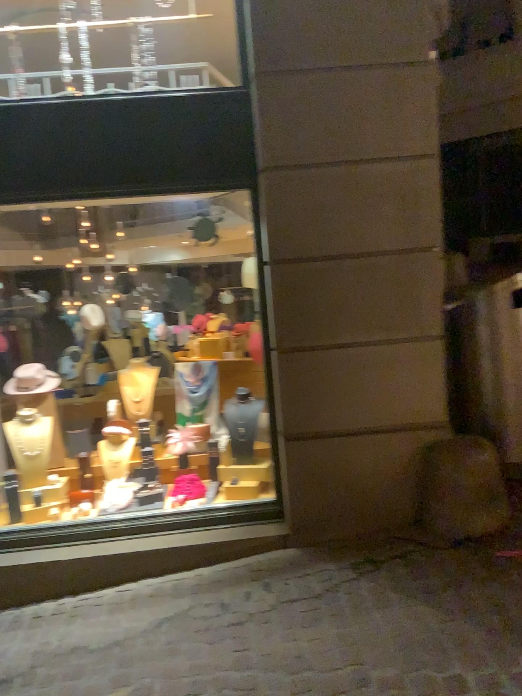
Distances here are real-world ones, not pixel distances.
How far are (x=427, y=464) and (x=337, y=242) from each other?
1303 millimetres

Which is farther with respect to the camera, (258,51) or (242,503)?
(242,503)

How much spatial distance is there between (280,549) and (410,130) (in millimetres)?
2332

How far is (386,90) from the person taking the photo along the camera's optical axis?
2957 millimetres

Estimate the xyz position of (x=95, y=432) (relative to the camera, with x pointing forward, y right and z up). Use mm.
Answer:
(4020, -1143, -638)

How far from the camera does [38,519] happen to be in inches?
130

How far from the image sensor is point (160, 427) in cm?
402

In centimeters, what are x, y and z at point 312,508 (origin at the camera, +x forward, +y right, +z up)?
(317, 29, -92)

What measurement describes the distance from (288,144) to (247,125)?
0.28 metres

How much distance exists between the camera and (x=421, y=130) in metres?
2.98

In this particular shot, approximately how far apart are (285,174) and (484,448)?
1762 millimetres

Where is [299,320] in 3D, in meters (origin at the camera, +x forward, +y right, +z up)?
(3.06, 0.21, 0.10)

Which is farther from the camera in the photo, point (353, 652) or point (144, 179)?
point (144, 179)

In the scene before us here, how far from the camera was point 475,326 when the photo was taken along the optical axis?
3.36 meters

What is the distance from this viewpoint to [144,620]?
8.95 ft

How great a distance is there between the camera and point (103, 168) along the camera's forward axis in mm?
3078

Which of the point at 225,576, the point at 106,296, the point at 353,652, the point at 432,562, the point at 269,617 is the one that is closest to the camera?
the point at 353,652

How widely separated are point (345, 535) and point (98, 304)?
2.33 m

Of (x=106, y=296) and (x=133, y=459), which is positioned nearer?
(x=133, y=459)

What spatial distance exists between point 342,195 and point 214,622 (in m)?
2.16

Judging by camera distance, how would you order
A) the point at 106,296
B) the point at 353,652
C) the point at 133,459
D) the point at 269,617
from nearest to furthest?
the point at 353,652
the point at 269,617
the point at 133,459
the point at 106,296

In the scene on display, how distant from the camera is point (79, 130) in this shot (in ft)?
10.0

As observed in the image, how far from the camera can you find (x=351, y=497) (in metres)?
3.17
